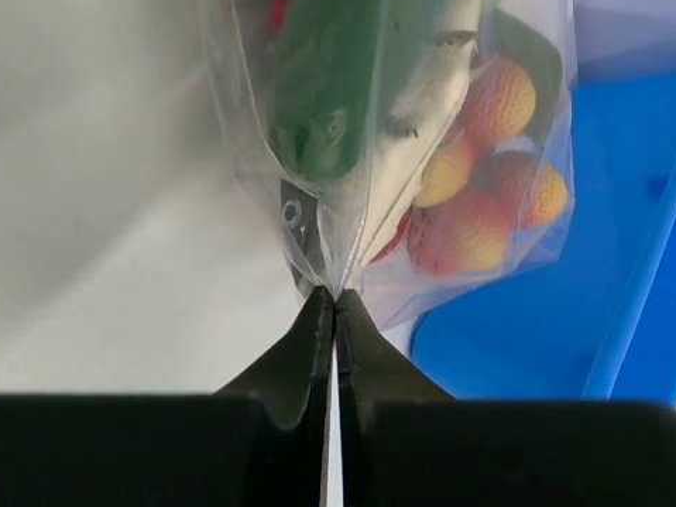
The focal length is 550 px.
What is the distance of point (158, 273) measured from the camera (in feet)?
0.67

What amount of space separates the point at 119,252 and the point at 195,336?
0.05 m

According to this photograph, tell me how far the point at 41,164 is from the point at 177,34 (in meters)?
0.07

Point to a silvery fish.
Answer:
(435, 86)

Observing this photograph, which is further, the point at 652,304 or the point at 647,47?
the point at 652,304

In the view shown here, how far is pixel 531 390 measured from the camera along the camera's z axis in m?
0.29

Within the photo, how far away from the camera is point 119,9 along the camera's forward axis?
17.5 centimetres

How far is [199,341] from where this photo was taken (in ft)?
0.74

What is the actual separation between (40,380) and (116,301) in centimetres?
3.4

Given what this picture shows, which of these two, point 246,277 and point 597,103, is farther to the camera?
point 597,103

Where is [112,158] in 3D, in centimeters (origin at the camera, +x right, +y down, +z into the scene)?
(-7.6, -3.2, 18.3)

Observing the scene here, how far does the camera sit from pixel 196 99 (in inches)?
8.03

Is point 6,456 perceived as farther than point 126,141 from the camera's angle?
No

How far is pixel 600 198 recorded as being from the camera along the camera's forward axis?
36.6 cm

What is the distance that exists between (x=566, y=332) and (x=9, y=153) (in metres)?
0.27

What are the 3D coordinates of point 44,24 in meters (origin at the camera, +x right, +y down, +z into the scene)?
(-0.087, -0.067, 0.159)

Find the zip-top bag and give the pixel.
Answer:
(385,100)

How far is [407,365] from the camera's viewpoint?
0.308ft

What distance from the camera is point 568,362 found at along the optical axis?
0.930ft
